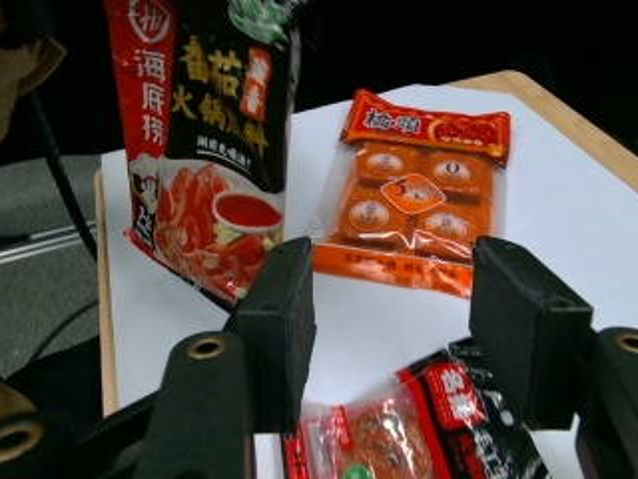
(1) Check: the spot at pixel (x=148, y=102) nearer than 12 centimetres to camera? Return a boolean.
Solution: False
(2) What distance separates the spot at pixel (x=607, y=112) from the camera? Round it. Say it as you would aloud.
Solution: One hundred forty-two centimetres
(3) The spot at pixel (x=242, y=46) is how far from the camera? Round it. Say it as you would aloud.
Solution: Twenty-two centimetres
(4) Is the distance from the camera to the spot at pixel (x=543, y=284) smaller than the distance from the camera to the spot at pixel (x=357, y=350)? Return a boolean.
Solution: True
(5) Is distance camera to the spot at pixel (x=525, y=66) smaller than 300 centimetres? Return a boolean.
Solution: True
